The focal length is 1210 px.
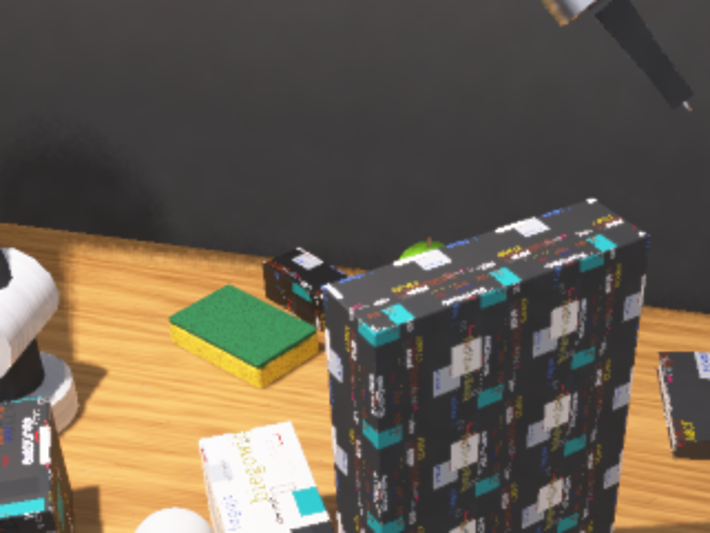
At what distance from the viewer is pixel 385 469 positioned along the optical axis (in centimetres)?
66.5

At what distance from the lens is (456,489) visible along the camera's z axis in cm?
70.5

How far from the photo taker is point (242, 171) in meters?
1.507

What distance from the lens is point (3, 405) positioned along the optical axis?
0.883 m

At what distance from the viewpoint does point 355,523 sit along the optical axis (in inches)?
28.36

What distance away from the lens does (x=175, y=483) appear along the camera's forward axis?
94.5cm

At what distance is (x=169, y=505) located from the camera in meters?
0.924

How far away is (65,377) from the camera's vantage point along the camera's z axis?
100.8 centimetres

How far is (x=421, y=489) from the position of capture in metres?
0.689
